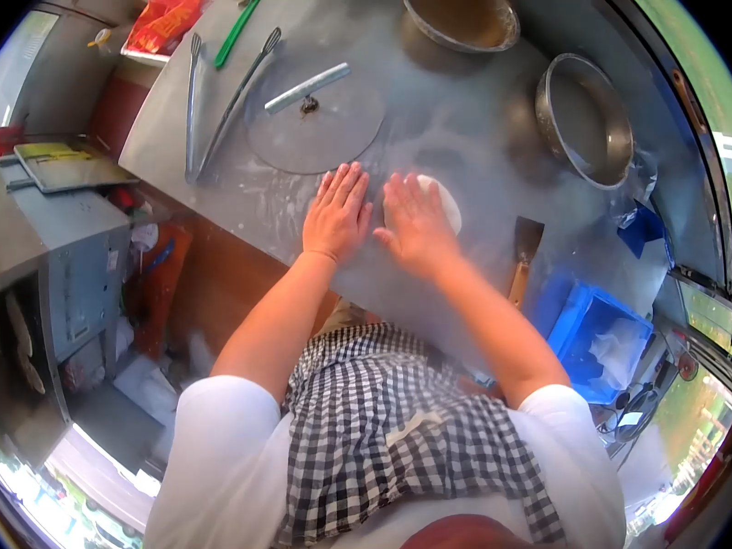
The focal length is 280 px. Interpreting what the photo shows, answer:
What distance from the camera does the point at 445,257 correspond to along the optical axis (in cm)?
39.8

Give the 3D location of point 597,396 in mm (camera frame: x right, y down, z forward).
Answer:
(754, 377, 614)

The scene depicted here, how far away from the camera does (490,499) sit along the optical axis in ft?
0.43

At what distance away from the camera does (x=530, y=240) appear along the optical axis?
494 millimetres

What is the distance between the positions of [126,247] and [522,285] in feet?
4.13

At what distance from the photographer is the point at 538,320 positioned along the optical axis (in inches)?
21.44

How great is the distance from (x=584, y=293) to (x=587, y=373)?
34.4cm

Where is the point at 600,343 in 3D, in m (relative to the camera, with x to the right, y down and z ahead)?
(0.687, 0.188, 0.590)

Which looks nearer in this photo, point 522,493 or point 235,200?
point 522,493

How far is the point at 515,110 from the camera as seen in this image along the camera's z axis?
434 mm

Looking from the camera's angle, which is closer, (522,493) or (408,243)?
(522,493)

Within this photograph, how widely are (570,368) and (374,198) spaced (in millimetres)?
698

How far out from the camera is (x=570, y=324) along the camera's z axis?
1.633 ft

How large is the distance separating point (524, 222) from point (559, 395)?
0.35 meters

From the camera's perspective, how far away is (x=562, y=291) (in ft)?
1.75

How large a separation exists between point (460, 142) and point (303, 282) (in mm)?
359

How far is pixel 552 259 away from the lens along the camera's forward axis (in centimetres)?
51.2

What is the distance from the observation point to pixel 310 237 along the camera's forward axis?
0.45 m

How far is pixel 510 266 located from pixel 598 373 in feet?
1.80

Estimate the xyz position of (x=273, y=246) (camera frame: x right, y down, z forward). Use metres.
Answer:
(-0.164, -0.052, 0.485)
